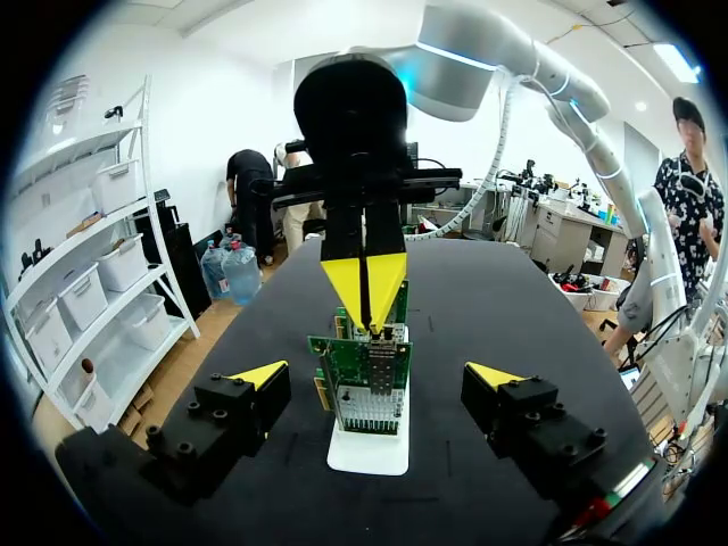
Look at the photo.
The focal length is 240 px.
Pixel x=197, y=216 and pixel x=420, y=211: which one is nearer to the camera? Reply in plain English.
Answer: Pixel x=197, y=216 sits closer.
Give me the depth of pixel x=214, y=107. [meters] Reply in plain English.
Answer: 1.56 metres.
Which is farther from the spot the photo was taken from, pixel x=206, y=309 or pixel x=399, y=449? Reply in plain English.
Answer: It would be pixel x=206, y=309.
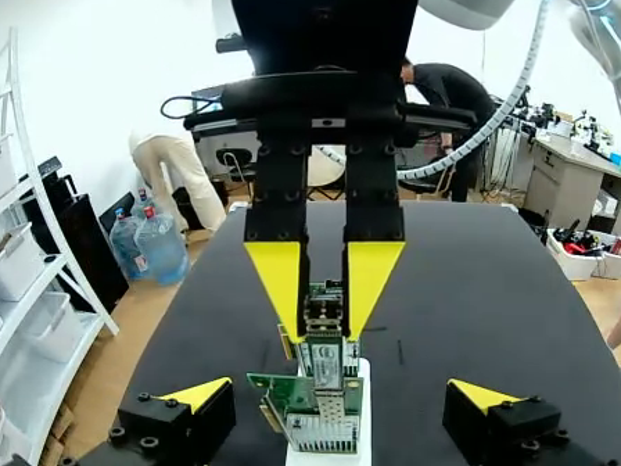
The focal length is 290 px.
Pixel x=153, y=219 and pixel x=240, y=311: which one is nearer to the camera? Reply in plain English.
Answer: Pixel x=240, y=311 sits closer.
Give me the depth of pixel x=528, y=427. [meters] Reply in plain English.
Answer: 0.05 metres.
Which is farther from the spot the photo was taken from, pixel x=133, y=104 or pixel x=289, y=304? Reply in plain English.
Answer: It would be pixel x=133, y=104.
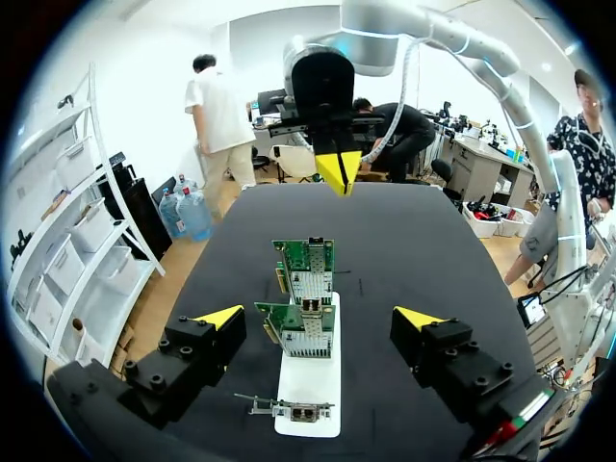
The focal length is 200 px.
Pixel x=198, y=168 and pixel x=309, y=367: which one is nearer to the camera? Reply in plain English.
Answer: Pixel x=309, y=367 sits closer.
Give me the depth of pixel x=308, y=128. [meters] Reply in plain English.
Answer: 0.20 metres.
Which is farther from the spot the photo was taken from, pixel x=160, y=141 or pixel x=192, y=138? Reply in plain English.
Answer: It would be pixel x=192, y=138.
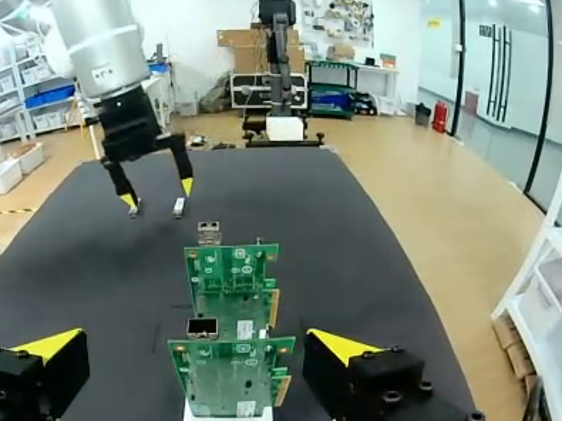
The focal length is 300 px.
Pixel x=391, y=262 and pixel x=229, y=396: which one is nearer to the camera? Reply in plain English.
Answer: Pixel x=229, y=396 sits closer.
Give me the depth of pixel x=399, y=316. [meters] Reply in plain English.
Answer: 0.33 metres.
Which is farther from the spot the photo was taken from, pixel x=446, y=107 or pixel x=50, y=147? Reply in plain English.
Answer: It would be pixel x=446, y=107.
